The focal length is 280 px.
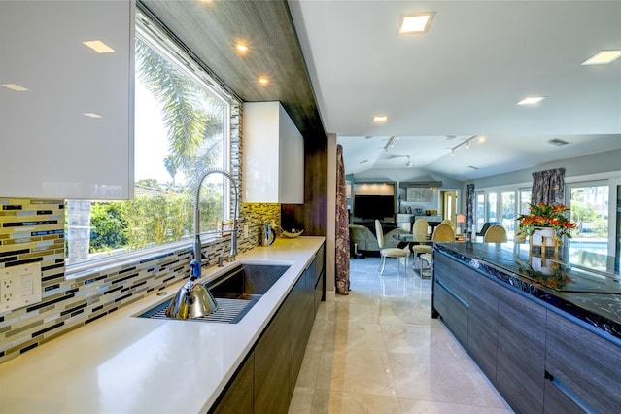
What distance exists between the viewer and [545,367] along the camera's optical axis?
57.4 inches

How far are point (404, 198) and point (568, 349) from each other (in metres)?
10.4

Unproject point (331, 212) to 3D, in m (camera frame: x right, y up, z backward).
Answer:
(0.30, -0.08, -3.98)

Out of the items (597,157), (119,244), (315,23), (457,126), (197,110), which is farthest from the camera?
(597,157)

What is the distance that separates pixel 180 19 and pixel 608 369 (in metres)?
2.41

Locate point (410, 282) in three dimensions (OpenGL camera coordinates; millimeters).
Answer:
(1736, -1306, -4925)

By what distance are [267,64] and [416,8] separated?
910 mm

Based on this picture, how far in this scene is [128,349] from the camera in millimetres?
864

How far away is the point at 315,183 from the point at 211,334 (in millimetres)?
3076

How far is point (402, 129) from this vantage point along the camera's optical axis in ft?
12.8

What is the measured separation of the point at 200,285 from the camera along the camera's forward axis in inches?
51.0

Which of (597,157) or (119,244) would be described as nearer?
(119,244)

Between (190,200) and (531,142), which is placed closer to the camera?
(190,200)

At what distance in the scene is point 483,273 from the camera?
2141mm

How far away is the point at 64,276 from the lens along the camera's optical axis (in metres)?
0.95

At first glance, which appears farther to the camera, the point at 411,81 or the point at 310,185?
the point at 310,185

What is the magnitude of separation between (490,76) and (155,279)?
8.98 ft

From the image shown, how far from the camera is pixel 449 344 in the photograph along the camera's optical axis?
8.86ft

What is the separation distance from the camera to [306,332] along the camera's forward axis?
235 cm

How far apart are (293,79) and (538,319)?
2101 mm

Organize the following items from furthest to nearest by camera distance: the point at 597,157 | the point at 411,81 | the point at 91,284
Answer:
1. the point at 597,157
2. the point at 411,81
3. the point at 91,284

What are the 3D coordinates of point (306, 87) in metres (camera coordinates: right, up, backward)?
(-0.03, 0.93, -2.22)

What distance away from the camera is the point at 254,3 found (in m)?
1.27
